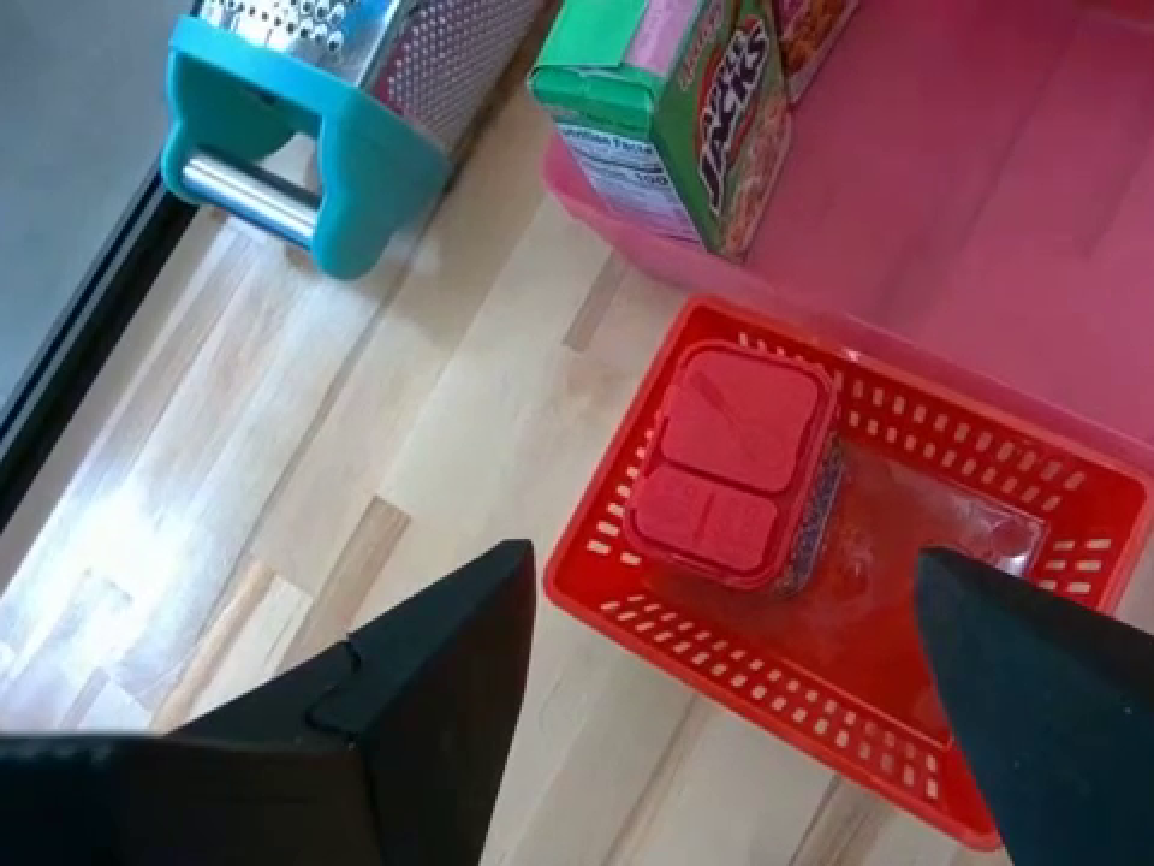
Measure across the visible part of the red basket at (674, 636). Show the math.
Actual size: about 11.2 cm
Edges: (762, 726), (931, 383)
Size in the image = sqrt((931 - 762)^2 + (726 - 383)^2) = 382 px
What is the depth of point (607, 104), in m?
0.21
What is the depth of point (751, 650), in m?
0.28
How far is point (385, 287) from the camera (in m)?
0.36
